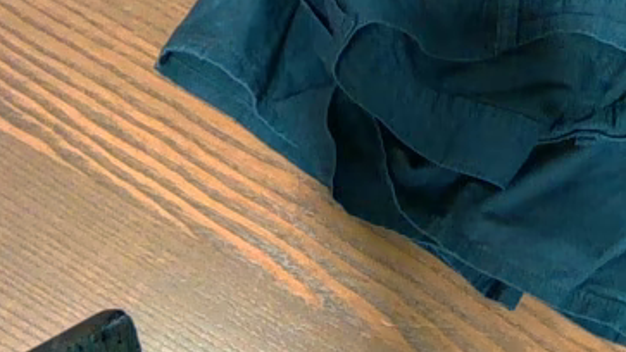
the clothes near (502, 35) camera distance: 29.9 centimetres
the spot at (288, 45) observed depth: 31.3 centimetres
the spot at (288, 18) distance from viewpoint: 31.6 centimetres
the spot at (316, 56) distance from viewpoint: 30.3 centimetres
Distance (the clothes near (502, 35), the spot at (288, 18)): 12.1 centimetres
